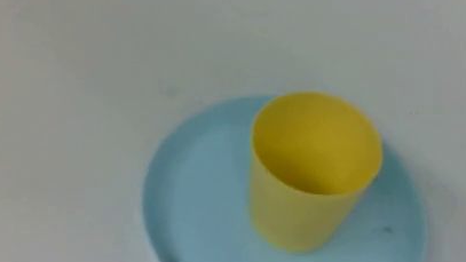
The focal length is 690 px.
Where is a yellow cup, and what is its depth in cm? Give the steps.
Position in the image: (316, 149)
Opposite edges: (312, 249), (319, 92)
Size in the image = sqrt((319 - 312)^2 + (249 - 92)^2) = 157 px
Actual size ≈ 10.2 cm
Depth = focal length * actual size / size in the image = 690 * 10.2 / 157 = 44.8 cm
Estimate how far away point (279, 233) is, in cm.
43.1
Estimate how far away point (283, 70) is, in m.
0.535
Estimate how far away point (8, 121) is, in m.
0.480
